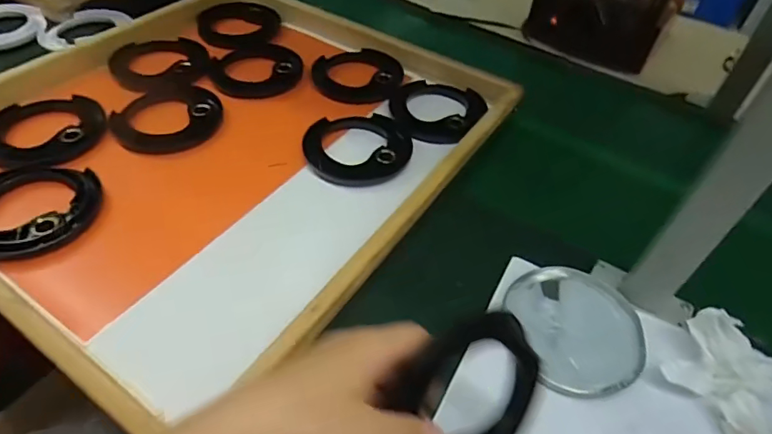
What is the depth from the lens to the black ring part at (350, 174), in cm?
60.2
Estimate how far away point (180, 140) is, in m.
0.617
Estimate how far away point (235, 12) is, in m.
0.778
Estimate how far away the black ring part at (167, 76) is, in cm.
69.5
